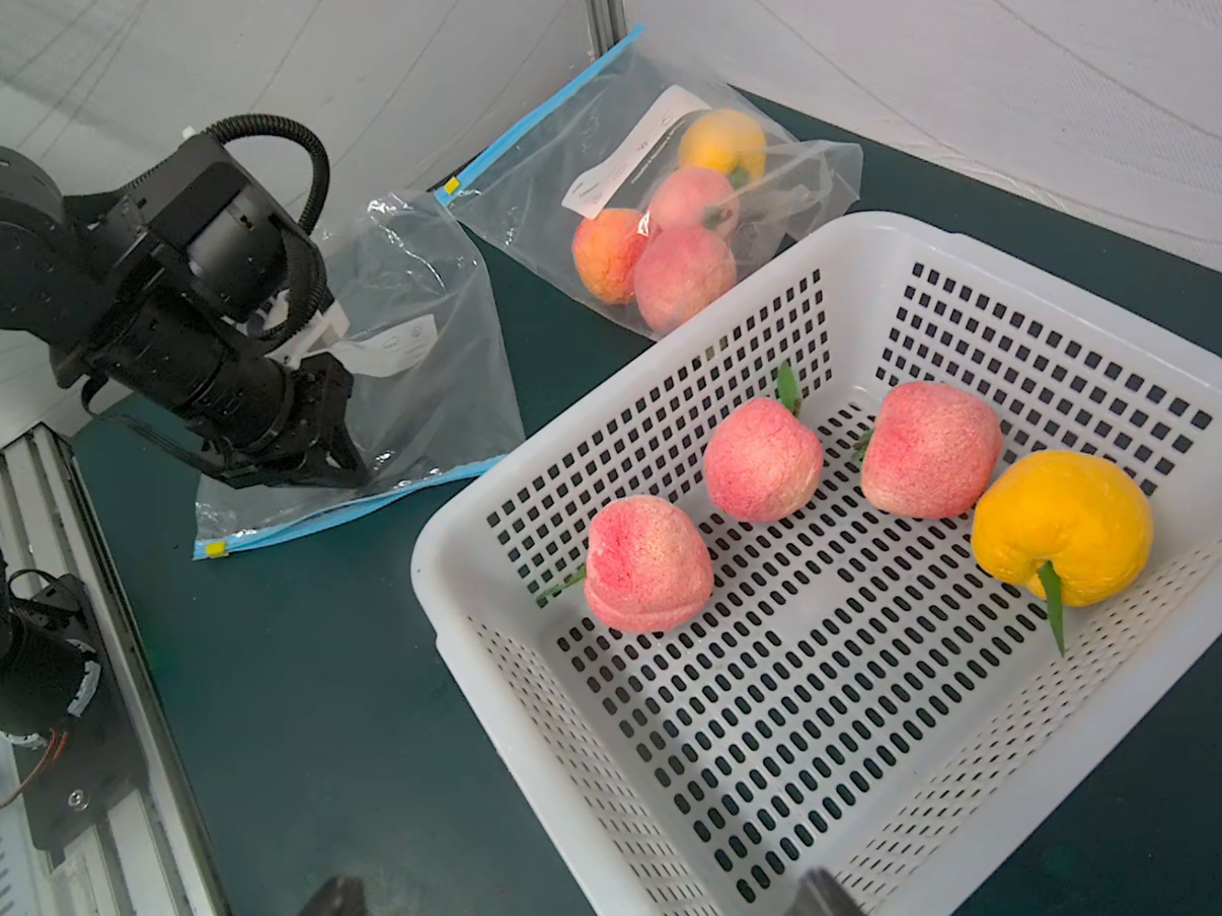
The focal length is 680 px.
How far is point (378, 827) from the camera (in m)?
0.396
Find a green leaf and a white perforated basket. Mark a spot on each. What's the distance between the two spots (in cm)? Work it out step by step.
Green leaf: at (1046, 576), depth ≈ 34.0 cm
White perforated basket: at (863, 723), depth ≈ 36.5 cm
Offset across the image ≈ 10.9 cm
Depth offset = 36.5 - 34.0 = 2.5 cm
Total distance = √(offset across the image² + depth offset²) = √(10.9² + 2.5²) = 11.2 cm
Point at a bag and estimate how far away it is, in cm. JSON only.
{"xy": [647, 187], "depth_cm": 55.7}
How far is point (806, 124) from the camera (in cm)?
67.0
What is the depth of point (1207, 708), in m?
0.340
